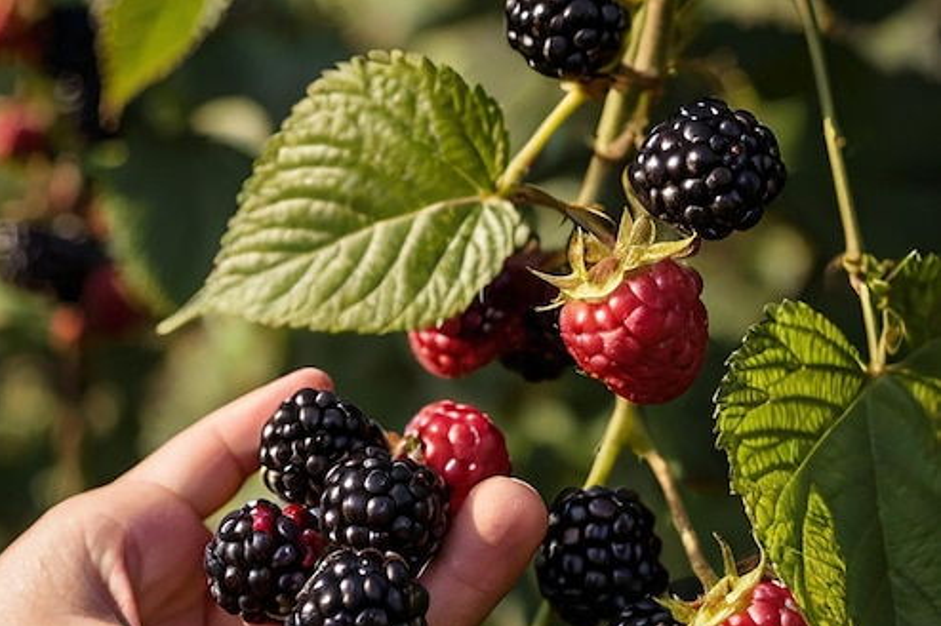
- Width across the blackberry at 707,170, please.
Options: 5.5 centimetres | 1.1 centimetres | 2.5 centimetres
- 2.5 centimetres
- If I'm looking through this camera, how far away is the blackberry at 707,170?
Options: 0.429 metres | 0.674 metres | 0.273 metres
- 0.429 metres
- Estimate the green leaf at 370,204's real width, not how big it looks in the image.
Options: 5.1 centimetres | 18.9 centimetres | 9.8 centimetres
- 5.1 centimetres
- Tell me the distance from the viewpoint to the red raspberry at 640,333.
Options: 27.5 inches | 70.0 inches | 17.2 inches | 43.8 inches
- 17.2 inches
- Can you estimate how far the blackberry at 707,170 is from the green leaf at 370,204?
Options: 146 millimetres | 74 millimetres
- 74 millimetres
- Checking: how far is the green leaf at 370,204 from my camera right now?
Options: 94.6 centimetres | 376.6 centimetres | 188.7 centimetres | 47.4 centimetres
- 47.4 centimetres
